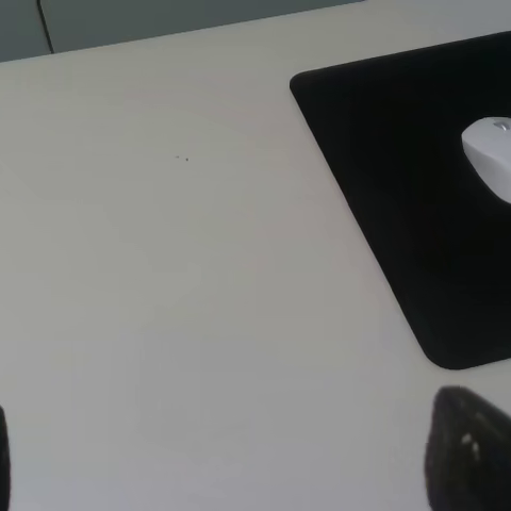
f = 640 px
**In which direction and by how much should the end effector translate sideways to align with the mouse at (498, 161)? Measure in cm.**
For the mouse at (498, 161): 22.6 centimetres right.

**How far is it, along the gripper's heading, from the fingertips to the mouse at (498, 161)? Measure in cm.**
Looks like 37.1 centimetres.

